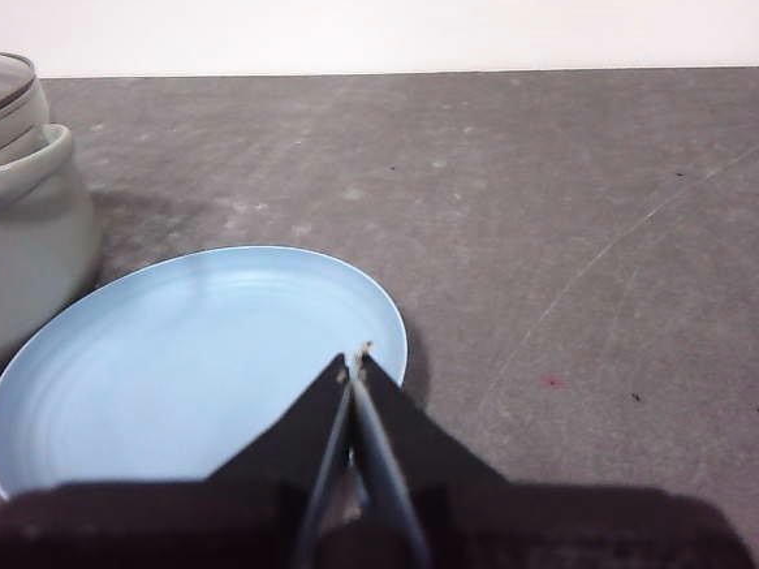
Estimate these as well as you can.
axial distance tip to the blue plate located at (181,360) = 16.6cm
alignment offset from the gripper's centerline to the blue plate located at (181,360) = left: 9.4cm and down: 9.9cm
